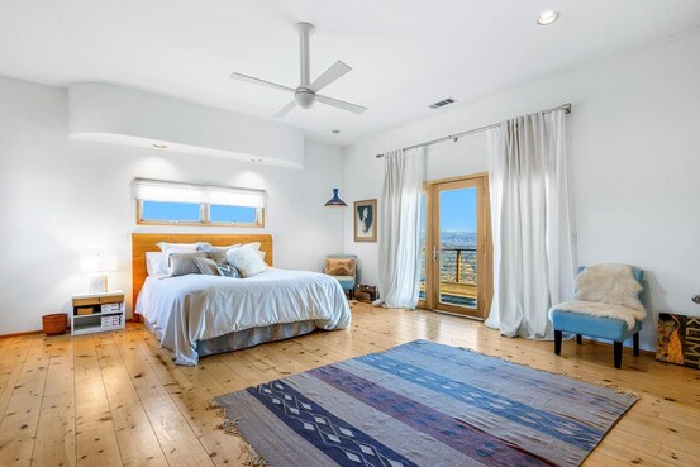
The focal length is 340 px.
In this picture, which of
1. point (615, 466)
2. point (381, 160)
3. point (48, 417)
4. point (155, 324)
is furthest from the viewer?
point (381, 160)

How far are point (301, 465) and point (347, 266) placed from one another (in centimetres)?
469

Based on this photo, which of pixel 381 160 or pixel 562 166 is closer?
pixel 562 166

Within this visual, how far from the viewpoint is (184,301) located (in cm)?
330

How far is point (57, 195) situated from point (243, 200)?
2.38m

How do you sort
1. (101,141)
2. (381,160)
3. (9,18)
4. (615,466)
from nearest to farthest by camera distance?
(615,466)
(9,18)
(101,141)
(381,160)

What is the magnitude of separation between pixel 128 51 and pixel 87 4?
711 mm

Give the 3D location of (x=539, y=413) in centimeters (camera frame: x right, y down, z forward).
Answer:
(127, 121, 221)

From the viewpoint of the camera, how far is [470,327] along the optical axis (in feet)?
14.5

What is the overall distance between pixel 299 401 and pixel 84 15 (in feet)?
11.9

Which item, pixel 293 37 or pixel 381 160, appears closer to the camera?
pixel 293 37

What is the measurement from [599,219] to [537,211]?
0.61 metres

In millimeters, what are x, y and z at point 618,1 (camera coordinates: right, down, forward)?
(2161, -1858, 2728)

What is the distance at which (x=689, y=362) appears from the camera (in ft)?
9.51

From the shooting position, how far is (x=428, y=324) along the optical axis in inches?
180

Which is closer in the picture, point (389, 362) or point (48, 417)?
point (48, 417)

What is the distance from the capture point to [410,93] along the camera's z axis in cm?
450

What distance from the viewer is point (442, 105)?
16.1 feet

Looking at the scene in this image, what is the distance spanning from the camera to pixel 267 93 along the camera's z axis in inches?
178

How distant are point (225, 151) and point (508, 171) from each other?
13.1ft

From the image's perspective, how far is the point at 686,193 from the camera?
121 inches

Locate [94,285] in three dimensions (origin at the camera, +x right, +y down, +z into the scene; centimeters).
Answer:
(-329, 68, 449)

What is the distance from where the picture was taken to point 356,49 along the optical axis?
11.4ft
